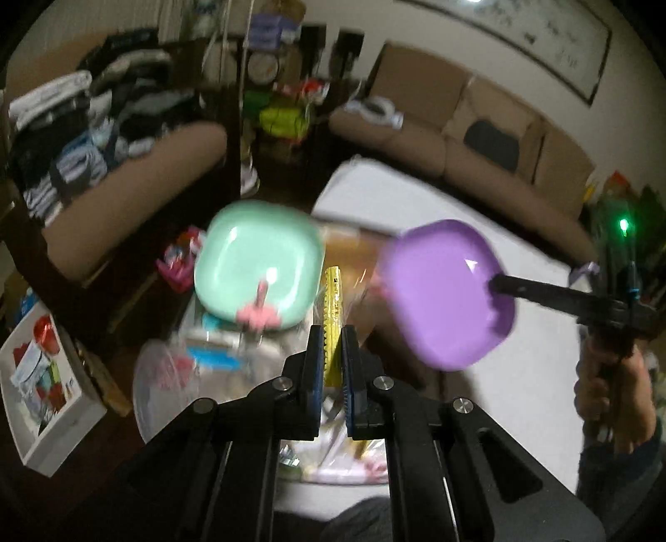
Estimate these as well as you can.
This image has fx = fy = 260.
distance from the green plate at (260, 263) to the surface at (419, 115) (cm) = 161.5
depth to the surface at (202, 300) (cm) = 25.1
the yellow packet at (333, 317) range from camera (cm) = 12.3
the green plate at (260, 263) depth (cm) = 29.0
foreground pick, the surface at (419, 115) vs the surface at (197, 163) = surface at (197, 163)
